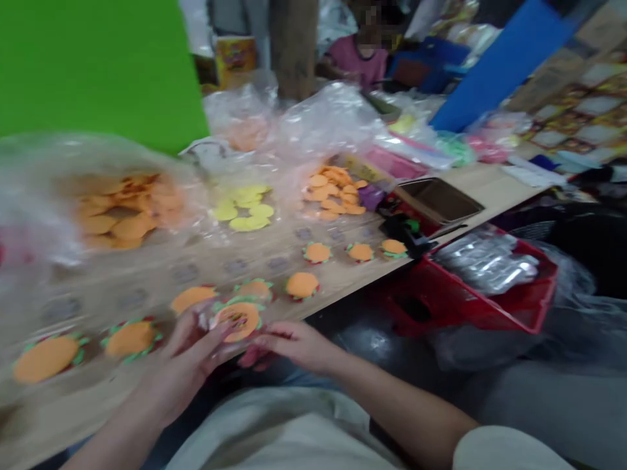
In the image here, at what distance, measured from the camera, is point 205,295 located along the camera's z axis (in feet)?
1.200

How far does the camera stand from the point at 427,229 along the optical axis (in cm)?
54.4

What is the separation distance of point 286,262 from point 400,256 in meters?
0.275

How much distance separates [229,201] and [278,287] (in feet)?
1.044

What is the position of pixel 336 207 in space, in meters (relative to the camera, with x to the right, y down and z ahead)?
(0.069, -0.108, 0.611)

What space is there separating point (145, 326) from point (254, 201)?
0.406 m

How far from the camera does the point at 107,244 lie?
0.430 metres

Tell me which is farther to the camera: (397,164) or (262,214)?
(397,164)

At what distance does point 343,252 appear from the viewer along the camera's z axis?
0.487 metres

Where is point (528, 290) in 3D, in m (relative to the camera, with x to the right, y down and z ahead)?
(0.724, 0.247, 0.665)

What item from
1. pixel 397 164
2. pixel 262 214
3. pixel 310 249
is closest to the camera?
pixel 310 249

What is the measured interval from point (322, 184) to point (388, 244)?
0.309 m

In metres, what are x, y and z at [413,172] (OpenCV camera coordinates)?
(0.316, -0.262, 0.636)

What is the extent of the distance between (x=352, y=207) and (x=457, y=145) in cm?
95.1

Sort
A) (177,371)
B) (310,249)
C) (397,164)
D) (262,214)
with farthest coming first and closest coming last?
1. (397,164)
2. (262,214)
3. (310,249)
4. (177,371)

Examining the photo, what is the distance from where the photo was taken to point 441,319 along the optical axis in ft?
2.564

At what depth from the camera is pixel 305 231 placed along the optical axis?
53.4cm

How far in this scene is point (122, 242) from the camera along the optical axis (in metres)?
0.427

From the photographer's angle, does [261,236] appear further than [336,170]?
No

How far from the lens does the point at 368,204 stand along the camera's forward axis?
2.090 feet

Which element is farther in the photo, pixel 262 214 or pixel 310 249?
pixel 262 214

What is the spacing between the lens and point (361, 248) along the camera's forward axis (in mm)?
487

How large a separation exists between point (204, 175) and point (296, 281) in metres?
0.387
